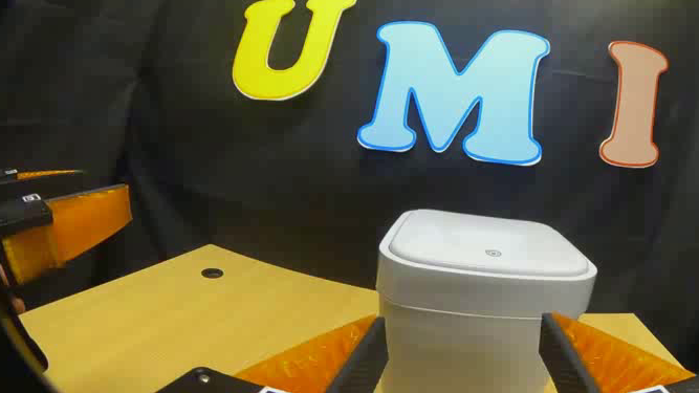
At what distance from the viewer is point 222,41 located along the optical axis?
0.78 meters

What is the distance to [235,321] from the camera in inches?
22.89

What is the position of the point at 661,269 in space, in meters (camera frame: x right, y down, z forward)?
(0.662, 0.209, 0.480)

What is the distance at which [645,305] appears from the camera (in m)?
0.51

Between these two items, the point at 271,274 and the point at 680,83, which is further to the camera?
the point at 271,274

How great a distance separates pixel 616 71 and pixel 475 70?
29.4 cm

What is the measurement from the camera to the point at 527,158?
0.53 m

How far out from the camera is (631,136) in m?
0.47

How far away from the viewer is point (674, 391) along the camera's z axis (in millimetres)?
41

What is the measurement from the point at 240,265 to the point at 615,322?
94.3 centimetres

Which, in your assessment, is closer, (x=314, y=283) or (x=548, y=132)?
(x=548, y=132)

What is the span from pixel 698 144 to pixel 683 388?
2.426 feet

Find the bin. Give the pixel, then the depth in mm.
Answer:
(470,336), 255 mm

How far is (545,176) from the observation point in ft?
1.80

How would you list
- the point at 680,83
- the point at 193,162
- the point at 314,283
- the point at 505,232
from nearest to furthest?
the point at 505,232, the point at 680,83, the point at 314,283, the point at 193,162

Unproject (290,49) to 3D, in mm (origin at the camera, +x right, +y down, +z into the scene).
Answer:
(-160, -370, 702)

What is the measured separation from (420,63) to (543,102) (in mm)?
251

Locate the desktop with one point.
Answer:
[136,326]

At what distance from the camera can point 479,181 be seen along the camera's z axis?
594 mm
